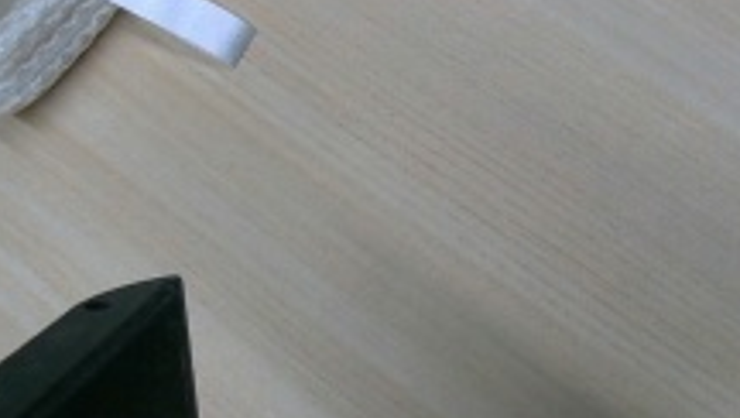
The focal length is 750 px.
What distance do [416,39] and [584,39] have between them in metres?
0.036

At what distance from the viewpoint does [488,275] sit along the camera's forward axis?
15.0cm

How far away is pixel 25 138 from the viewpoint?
0.601 ft

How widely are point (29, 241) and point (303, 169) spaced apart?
6.5cm

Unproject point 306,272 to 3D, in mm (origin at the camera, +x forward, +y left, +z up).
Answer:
(159, 13, -14)

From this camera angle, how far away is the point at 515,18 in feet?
0.532

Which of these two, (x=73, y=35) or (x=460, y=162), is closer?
(x=460, y=162)

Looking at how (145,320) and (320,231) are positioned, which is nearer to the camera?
(145,320)

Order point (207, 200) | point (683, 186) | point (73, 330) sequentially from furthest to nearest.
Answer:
point (207, 200) > point (683, 186) > point (73, 330)

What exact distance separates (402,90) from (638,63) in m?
0.051

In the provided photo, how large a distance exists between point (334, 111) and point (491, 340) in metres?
0.061

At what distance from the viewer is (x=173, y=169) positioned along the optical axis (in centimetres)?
17.2

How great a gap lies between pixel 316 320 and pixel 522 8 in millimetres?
80

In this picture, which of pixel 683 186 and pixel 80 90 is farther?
pixel 80 90

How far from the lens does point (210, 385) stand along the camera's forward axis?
0.159 m

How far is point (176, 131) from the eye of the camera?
175 millimetres

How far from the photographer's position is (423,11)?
16.7cm

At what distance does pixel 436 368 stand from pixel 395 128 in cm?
5.2

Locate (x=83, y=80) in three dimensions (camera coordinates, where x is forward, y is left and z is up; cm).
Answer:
(18.3, 6.5, 2.9)

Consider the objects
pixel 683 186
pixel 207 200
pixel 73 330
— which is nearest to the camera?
pixel 73 330

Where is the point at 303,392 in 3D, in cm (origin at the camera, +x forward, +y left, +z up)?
(15.4, 1.3, -3.8)

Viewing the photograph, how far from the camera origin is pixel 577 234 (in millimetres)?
148

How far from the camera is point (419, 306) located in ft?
0.499
